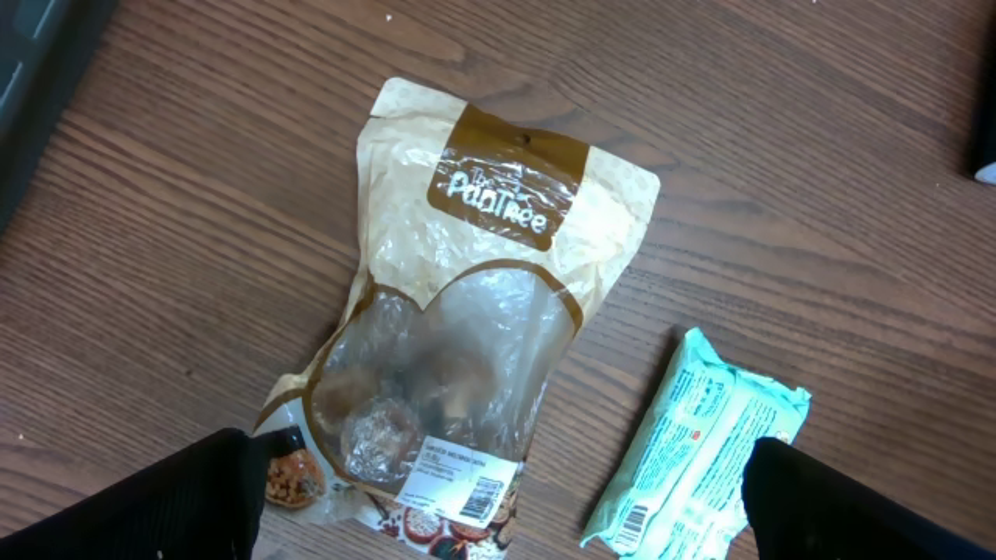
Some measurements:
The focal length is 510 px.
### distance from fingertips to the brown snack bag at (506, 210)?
Approx. 17.2 centimeters

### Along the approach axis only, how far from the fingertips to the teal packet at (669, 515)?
Approx. 11.2 centimeters

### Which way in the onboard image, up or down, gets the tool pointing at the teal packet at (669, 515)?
Down

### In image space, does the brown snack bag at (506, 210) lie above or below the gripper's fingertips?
Above

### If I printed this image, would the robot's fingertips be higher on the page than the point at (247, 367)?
No

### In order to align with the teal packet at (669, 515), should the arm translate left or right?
Right

